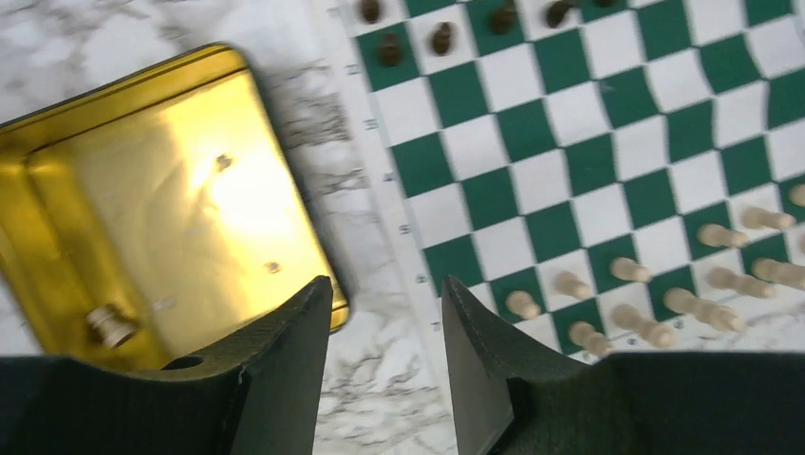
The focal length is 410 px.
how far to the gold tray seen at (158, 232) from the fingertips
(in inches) 7.9
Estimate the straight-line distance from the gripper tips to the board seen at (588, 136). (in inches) 8.1
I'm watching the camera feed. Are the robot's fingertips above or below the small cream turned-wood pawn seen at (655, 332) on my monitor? above
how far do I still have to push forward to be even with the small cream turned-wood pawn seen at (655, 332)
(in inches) 1.4
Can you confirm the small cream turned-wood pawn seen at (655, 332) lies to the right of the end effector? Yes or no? yes
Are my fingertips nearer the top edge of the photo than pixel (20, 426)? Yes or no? yes
